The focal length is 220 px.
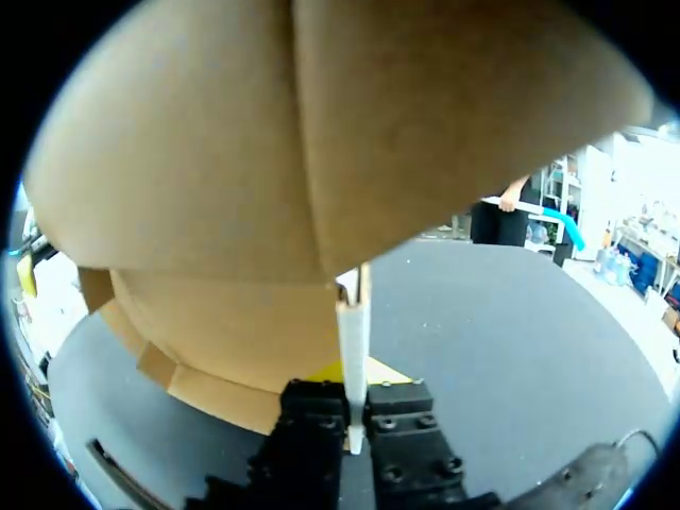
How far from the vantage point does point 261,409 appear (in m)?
0.14

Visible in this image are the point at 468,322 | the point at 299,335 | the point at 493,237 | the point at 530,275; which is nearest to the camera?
the point at 299,335

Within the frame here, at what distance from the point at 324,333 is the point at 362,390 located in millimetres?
43

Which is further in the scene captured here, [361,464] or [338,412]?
[361,464]

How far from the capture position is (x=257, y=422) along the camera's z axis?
0.13 metres

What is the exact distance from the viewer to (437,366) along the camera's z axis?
0.20m

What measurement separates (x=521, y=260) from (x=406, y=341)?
0.40m

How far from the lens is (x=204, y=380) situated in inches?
5.83

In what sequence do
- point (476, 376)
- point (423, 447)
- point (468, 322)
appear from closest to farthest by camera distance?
point (423, 447) < point (476, 376) < point (468, 322)

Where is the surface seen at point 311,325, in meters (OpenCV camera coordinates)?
(-0.021, 0.026, 0.106)

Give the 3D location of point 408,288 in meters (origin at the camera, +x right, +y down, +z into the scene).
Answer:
(0.082, 0.024, 0.339)

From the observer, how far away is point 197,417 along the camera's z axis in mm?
134

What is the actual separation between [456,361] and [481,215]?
1064 mm

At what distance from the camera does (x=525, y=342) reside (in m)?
0.20

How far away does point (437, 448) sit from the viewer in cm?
4.7

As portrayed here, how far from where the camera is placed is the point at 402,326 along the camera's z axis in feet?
0.84

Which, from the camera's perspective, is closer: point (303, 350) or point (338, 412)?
point (338, 412)

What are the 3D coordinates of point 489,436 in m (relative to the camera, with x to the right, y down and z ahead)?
(0.105, 0.128, 0.116)

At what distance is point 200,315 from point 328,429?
10.9 cm

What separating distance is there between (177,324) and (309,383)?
12.3 centimetres

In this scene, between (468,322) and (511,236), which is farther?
(511,236)

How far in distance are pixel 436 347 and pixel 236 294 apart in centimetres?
20.0

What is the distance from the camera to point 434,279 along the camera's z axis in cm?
36.0
